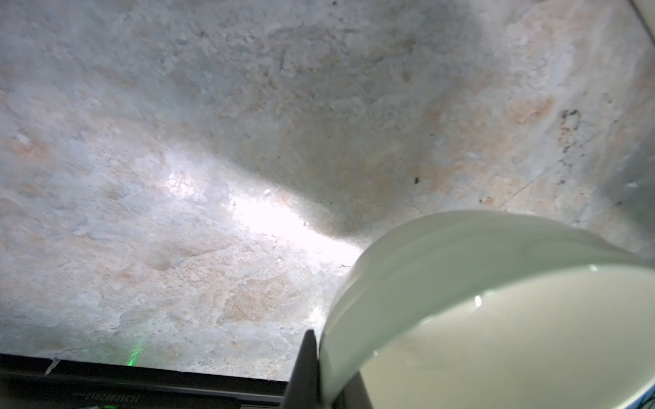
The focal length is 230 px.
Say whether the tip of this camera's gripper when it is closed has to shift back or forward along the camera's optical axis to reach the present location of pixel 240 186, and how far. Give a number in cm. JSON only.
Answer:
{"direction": "forward", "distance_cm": 3.7}

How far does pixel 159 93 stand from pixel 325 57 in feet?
0.260

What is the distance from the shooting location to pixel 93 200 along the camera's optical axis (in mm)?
119

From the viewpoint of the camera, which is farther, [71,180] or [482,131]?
[482,131]

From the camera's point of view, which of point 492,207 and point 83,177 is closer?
point 83,177

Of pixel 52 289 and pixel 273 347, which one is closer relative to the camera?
pixel 52 289

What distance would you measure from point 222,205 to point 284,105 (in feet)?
0.207

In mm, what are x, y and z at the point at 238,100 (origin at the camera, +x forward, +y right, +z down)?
(113, -41, -51)

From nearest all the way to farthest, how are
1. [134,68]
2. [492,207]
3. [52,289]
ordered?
[134,68] → [52,289] → [492,207]

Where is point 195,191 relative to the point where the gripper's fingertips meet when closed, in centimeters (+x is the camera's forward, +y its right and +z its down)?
(3.3, -6.9, -6.1)

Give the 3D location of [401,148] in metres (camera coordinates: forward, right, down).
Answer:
(0.140, 0.048, -0.035)

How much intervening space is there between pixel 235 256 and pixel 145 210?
55 millimetres

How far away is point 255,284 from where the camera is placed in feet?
0.532

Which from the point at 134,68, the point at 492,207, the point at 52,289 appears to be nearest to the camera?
the point at 134,68

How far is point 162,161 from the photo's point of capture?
0.386 feet

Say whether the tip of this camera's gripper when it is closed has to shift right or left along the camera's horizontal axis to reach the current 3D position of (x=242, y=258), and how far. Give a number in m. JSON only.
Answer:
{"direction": "left", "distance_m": 0.051}

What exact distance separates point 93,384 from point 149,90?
20.4cm

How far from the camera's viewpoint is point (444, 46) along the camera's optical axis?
121mm

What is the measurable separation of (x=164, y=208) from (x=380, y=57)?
138 mm

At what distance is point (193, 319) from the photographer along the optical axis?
164 mm

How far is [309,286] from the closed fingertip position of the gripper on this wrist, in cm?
7.9

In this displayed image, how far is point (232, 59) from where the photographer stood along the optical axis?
0.346 ft

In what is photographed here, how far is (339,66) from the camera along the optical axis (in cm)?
11.5

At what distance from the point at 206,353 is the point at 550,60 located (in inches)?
11.69

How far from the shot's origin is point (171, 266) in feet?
0.471

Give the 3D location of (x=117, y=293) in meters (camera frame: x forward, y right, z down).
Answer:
(0.144, -0.129, 0.049)

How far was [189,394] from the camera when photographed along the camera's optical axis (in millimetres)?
196
